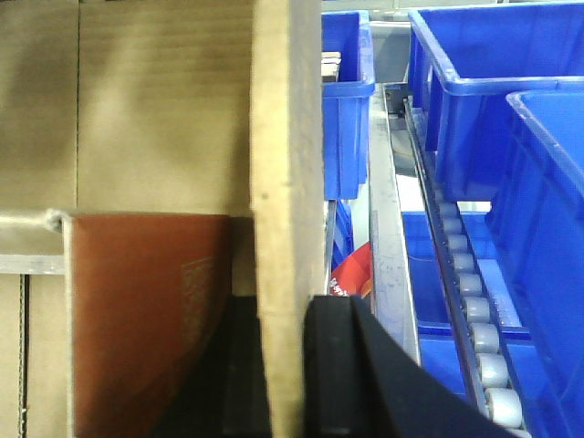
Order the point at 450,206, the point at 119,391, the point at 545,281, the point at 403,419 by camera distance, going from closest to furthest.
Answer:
1. the point at 403,419
2. the point at 119,391
3. the point at 545,281
4. the point at 450,206

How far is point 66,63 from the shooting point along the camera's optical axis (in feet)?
0.947

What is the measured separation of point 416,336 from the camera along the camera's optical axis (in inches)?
18.47

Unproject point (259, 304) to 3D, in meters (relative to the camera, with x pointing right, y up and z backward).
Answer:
(-0.005, -0.017, -0.075)

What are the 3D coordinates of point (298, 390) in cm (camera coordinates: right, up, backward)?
(0.1, -3.1, -7.6)

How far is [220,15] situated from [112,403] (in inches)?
9.24

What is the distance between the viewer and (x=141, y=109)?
27.8cm

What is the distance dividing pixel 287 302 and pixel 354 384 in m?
0.019

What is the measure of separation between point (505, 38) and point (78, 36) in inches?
31.89

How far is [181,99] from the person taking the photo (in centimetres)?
27.4

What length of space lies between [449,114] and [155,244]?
0.523m

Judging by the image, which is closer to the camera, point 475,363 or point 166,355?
point 166,355

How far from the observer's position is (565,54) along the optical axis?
2.748ft

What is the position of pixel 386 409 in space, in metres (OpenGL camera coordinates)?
(0.014, -0.030, -0.068)

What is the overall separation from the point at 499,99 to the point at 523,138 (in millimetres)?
80

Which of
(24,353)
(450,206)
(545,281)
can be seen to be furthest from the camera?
(450,206)

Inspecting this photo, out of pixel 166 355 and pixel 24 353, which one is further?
pixel 24 353

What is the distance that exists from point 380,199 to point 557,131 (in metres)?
0.220

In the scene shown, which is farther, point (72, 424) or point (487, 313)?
point (487, 313)

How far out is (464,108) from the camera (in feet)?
1.781

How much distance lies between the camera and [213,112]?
0.890 ft

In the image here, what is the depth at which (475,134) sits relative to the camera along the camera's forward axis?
0.556 meters

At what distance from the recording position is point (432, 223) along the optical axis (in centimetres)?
57.1
